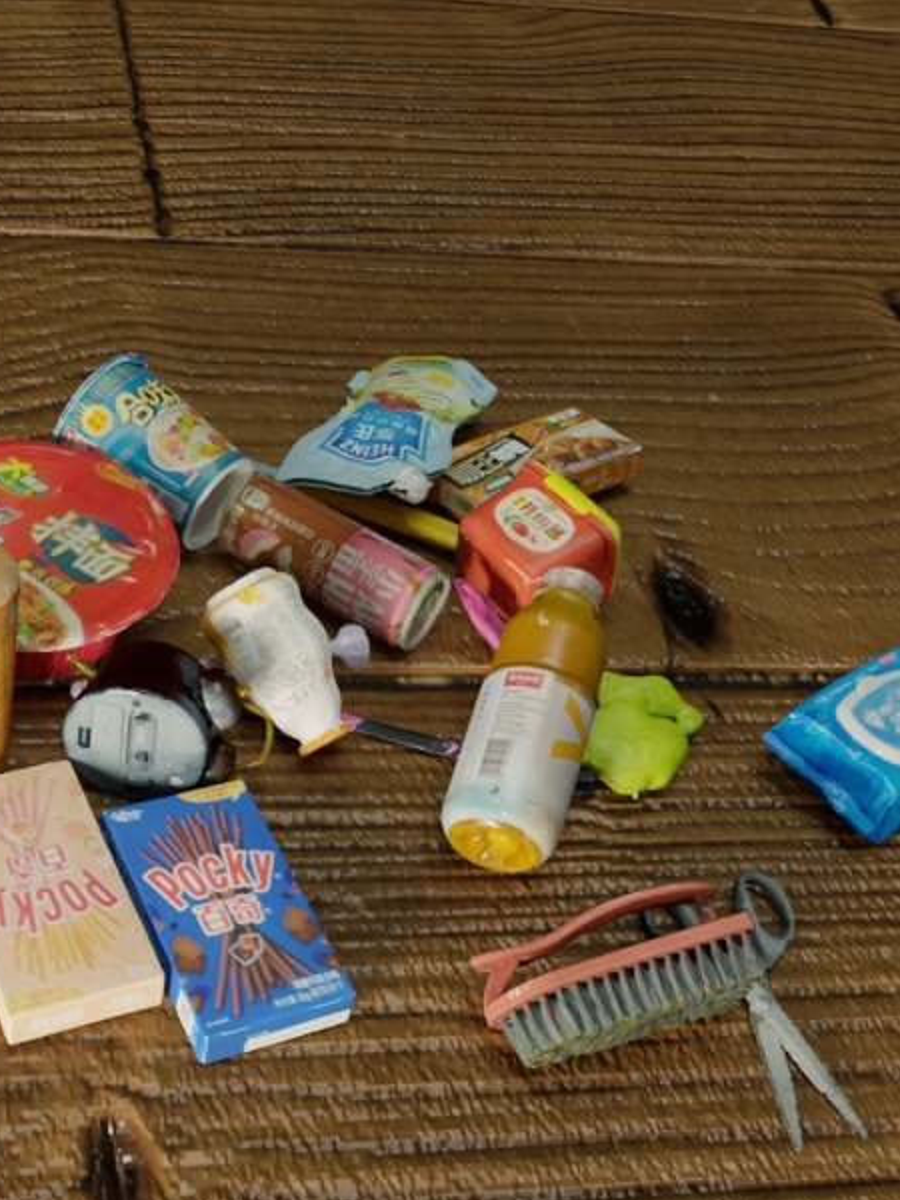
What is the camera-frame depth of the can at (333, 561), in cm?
117.3
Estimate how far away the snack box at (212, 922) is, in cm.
97.8
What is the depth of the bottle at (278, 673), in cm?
108.2
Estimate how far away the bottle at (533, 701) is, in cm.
106.5
